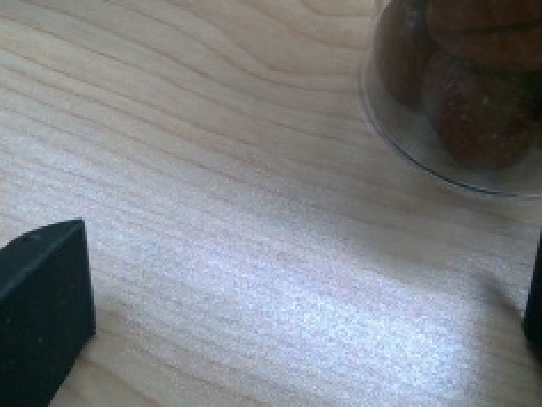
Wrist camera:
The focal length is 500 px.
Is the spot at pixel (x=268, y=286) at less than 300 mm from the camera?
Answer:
Yep.
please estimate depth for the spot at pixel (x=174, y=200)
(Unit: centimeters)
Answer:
14.3 cm.
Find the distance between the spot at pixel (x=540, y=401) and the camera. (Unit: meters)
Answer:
0.119 m.
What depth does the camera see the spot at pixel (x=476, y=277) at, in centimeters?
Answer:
13.5 cm.
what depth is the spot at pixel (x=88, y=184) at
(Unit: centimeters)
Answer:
14.5 cm.
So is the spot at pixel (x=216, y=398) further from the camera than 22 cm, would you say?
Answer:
Nope.
